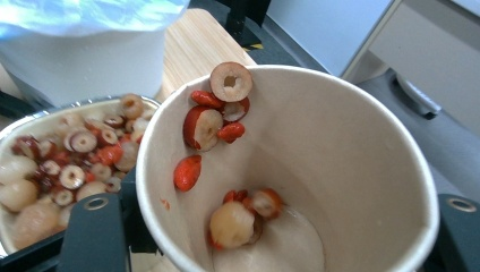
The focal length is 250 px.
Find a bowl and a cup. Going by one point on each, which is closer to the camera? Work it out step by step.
Bowl: at (61, 164), depth ~ 18.2 cm
Cup: at (340, 141), depth ~ 10.0 cm
Depths: 10.0 < 18.2
Answer: cup
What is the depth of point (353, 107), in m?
0.089
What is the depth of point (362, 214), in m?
0.091
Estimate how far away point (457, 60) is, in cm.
104.8
